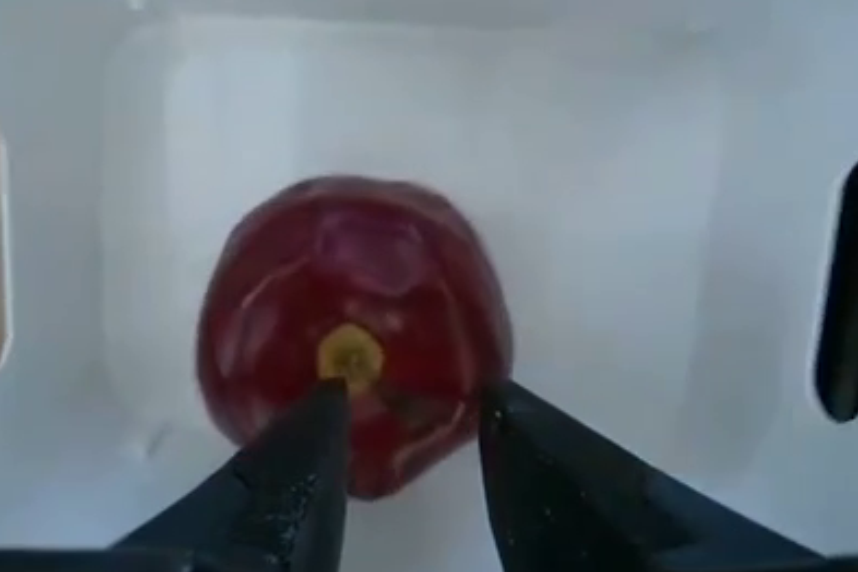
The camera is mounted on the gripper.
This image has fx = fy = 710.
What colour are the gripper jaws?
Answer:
The gripper jaws are black.
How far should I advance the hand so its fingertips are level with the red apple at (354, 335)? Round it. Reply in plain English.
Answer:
About 3 centimeters.
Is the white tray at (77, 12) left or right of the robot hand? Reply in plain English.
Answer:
From what I can see, left.
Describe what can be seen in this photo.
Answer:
A round, shiny, fruit-like object with a small yellow patch rests in a white tray or bin. Gripper jaws reach in from the bottom of the view, and there is a dark slot at the right side.
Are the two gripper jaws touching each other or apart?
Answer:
They are apart.
